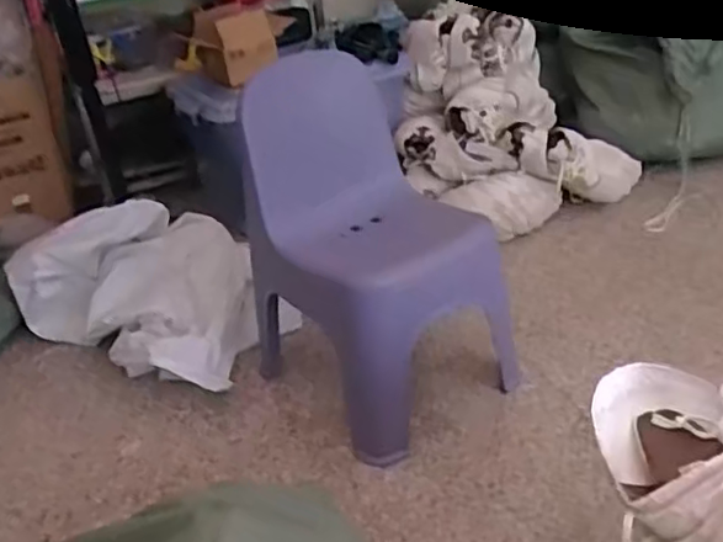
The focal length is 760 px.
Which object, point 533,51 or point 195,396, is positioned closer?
point 195,396

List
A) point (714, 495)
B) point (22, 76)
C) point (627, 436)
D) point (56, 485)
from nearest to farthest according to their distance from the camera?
point (714, 495) < point (627, 436) < point (56, 485) < point (22, 76)

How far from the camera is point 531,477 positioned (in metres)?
1.158

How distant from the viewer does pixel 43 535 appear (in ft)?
3.656

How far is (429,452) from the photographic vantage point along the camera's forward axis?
1.220m

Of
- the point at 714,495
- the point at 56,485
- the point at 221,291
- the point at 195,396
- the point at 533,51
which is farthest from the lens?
the point at 533,51

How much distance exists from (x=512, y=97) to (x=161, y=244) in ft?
2.933

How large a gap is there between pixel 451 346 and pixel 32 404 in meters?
0.765

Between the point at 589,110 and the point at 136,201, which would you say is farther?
the point at 589,110

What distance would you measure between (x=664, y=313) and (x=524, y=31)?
803 mm

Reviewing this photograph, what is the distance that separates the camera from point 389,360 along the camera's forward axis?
1215 millimetres

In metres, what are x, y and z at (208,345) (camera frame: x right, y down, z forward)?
(-0.261, 0.127, 1.305)

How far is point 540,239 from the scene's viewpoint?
69.87 inches

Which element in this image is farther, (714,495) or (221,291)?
(221,291)

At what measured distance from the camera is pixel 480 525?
109.3 centimetres

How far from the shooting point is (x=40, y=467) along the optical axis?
4.117 ft

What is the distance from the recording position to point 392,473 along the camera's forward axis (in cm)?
118.2

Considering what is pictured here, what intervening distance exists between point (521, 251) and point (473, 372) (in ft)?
1.384

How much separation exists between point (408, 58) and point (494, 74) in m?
0.220

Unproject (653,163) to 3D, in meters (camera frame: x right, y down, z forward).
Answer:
(0.760, -0.281, 1.987)

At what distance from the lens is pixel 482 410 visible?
50.25 inches

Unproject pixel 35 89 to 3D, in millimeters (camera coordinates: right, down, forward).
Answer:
(-719, -400, 1680)

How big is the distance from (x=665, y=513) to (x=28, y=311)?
3.786ft
